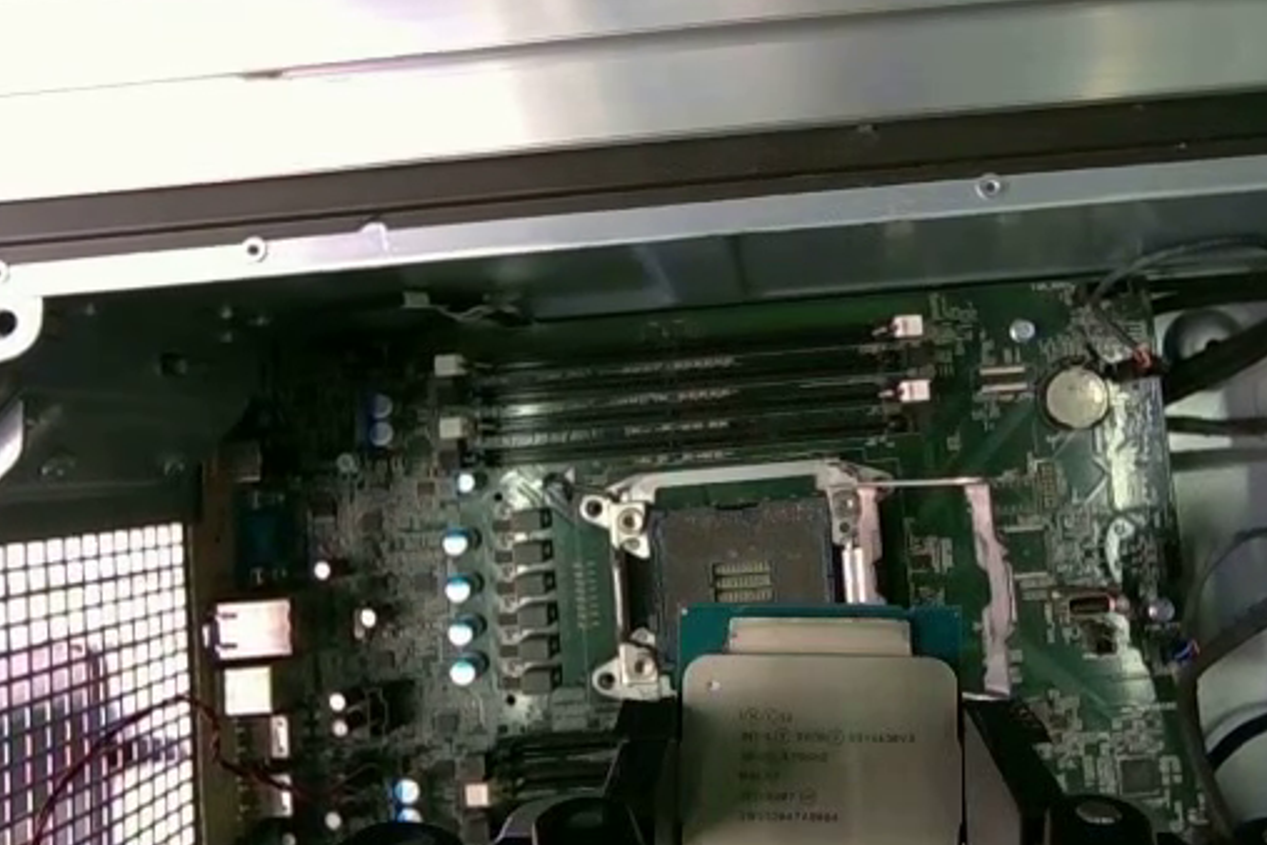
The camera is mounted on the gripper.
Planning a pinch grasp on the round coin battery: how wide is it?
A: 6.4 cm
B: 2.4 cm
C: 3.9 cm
B

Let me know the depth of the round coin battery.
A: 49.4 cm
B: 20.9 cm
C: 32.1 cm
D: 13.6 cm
C

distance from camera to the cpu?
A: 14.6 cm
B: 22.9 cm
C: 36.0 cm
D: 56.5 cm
A

